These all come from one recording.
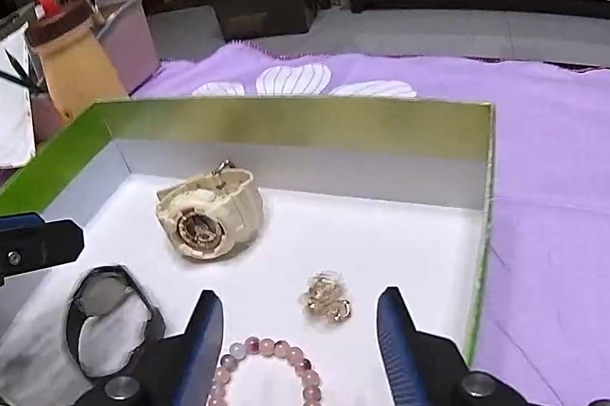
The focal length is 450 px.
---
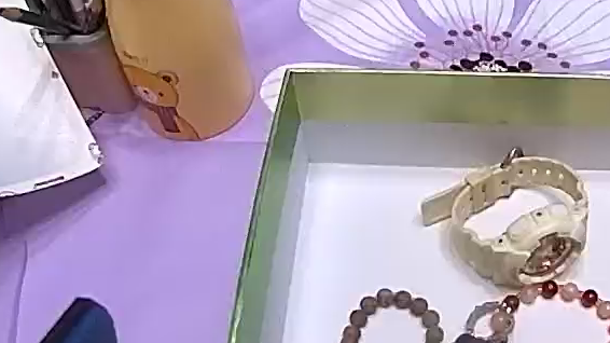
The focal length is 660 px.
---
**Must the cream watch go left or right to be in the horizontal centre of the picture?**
left

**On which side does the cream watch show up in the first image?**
left

